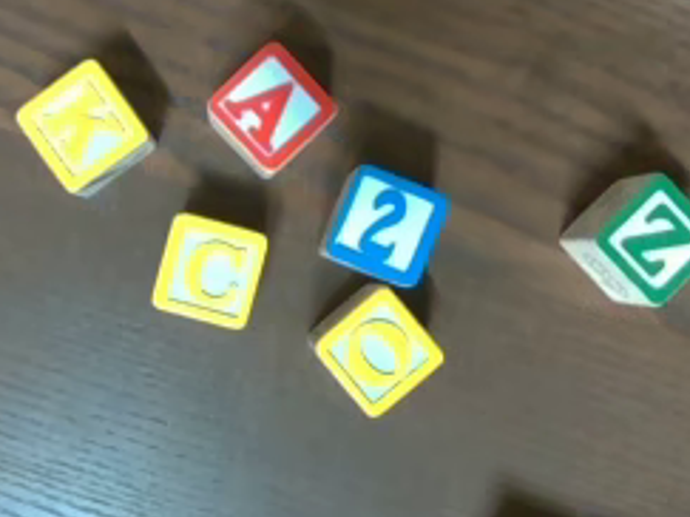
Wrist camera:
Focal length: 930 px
Query: The yellow-faced cube at 373,345 — how wide is it in reality? (Unit: mm) No need to be exact. Just the number.
Result: 29
Query: how far away is the green-edged cube at 645,237 from the camera in this shot
(Unit: mm) No need to be exact. Just the number.
Result: 278
Query: What is the distance between the camera and the yellow-faced cube at 373,345? (Unit: mm) No need to be exact. Just the number.
Result: 280
